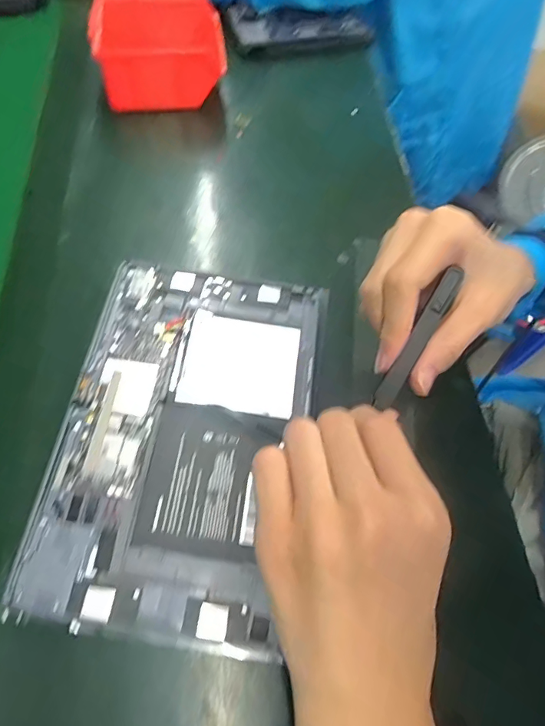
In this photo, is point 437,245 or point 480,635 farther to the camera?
point 480,635

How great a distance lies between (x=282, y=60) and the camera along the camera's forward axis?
543mm

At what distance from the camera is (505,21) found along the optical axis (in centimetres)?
76.8

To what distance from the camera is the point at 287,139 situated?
1.658ft

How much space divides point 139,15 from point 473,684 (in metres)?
0.695

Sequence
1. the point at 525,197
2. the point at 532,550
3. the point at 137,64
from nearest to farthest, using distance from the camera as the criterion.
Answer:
1. the point at 532,550
2. the point at 137,64
3. the point at 525,197

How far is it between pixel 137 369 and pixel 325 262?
0.204 meters

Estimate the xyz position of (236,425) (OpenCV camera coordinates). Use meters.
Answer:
(-0.026, 0.043, 0.313)

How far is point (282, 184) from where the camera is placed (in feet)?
1.567

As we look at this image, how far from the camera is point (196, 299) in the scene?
360mm

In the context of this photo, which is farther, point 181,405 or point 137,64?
point 137,64

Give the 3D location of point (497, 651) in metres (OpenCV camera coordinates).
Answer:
(0.178, 0.229, 0.368)

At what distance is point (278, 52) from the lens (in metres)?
0.544

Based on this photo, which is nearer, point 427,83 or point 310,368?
point 310,368

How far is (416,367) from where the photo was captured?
233 millimetres

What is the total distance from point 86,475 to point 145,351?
0.097m

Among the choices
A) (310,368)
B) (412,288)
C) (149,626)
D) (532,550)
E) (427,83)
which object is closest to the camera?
(412,288)

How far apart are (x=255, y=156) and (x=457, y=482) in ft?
1.309

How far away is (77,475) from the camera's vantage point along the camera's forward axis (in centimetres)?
29.0

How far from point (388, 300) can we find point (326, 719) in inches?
7.14

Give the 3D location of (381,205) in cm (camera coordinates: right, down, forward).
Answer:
(11.0, -15.9, 45.8)

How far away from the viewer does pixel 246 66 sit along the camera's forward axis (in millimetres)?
535

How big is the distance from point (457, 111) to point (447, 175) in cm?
14.4
